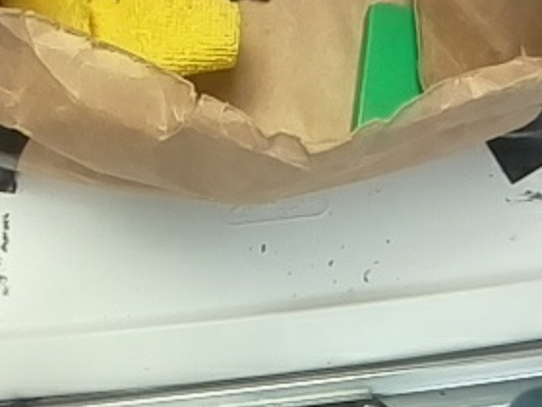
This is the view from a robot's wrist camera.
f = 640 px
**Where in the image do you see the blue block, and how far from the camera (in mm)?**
not in frame

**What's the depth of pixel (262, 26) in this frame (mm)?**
around 293 millimetres

